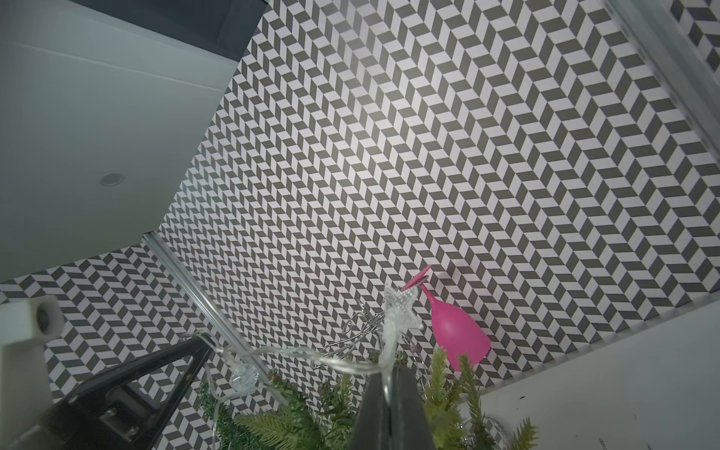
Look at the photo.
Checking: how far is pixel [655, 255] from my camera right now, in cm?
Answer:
about 40.2 cm
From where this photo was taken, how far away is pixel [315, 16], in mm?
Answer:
about 464 mm
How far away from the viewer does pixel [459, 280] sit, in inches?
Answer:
about 20.6 in
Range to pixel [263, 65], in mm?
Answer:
about 527 mm
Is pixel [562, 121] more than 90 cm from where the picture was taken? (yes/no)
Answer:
no
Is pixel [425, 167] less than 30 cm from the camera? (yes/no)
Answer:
no
